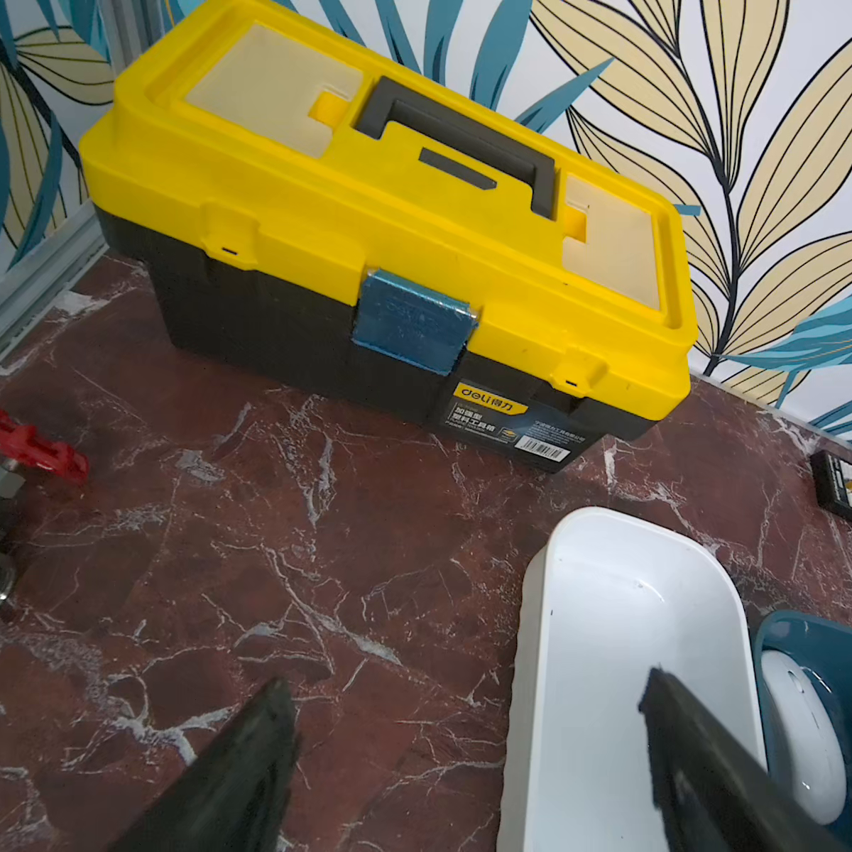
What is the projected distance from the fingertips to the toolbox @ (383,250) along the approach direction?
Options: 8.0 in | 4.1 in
8.0 in

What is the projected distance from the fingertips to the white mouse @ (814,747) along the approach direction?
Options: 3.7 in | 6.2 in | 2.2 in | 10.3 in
6.2 in

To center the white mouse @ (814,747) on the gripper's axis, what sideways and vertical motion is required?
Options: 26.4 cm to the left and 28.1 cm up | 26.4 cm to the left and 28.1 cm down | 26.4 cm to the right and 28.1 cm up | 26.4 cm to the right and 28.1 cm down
26.4 cm to the right and 28.1 cm down

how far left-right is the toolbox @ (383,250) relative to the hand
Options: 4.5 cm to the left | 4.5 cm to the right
4.5 cm to the left

